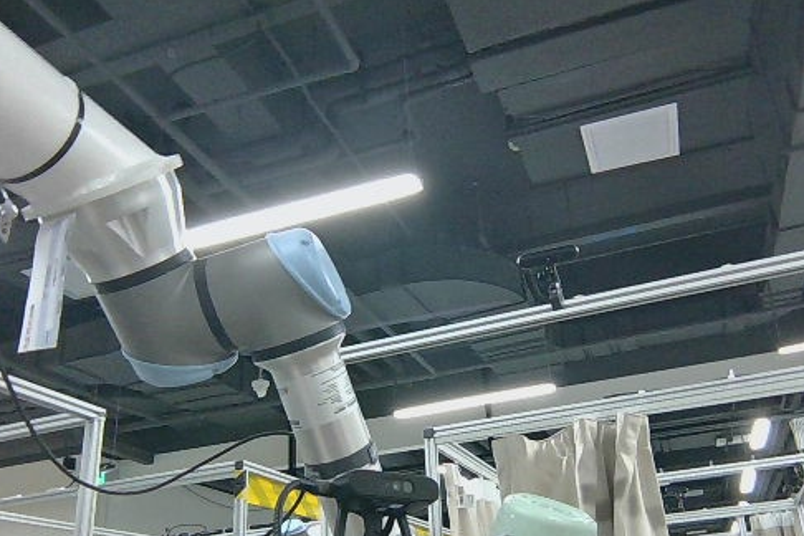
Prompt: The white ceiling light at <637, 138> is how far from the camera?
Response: 441.5 centimetres

